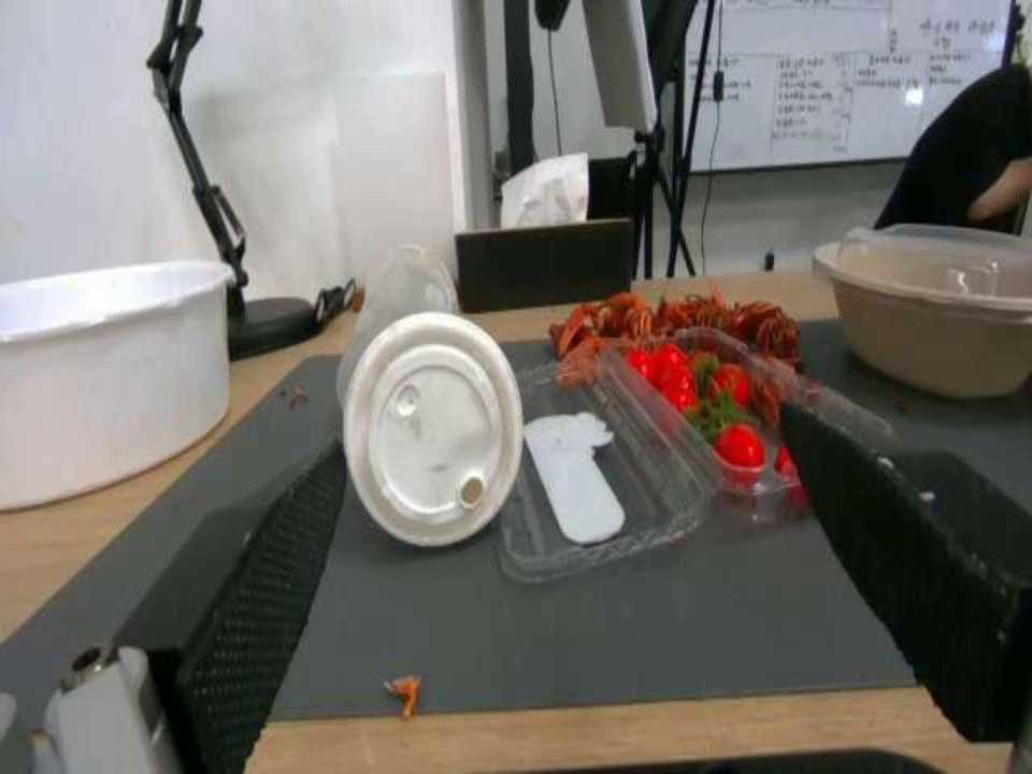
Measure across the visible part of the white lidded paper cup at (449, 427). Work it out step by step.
Real size ≈ 9.0 cm
Edges: (343, 433), (523, 424)
Size in pixels = sqrt((523 - 343)^2 + (433 - 424)^2) = 180 px
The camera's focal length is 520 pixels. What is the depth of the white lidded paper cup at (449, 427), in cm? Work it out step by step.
Depth = focal length * real size / size in pixels = 520 * 9.0 / 180 = 26.0 cm
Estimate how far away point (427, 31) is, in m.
0.668
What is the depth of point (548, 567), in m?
0.251
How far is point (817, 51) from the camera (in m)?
2.277
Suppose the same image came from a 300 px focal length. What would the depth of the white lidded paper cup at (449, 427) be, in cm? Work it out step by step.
Depth = focal length * real size / size in pixels = 300 * 9.0 / 180 = 15.0 cm
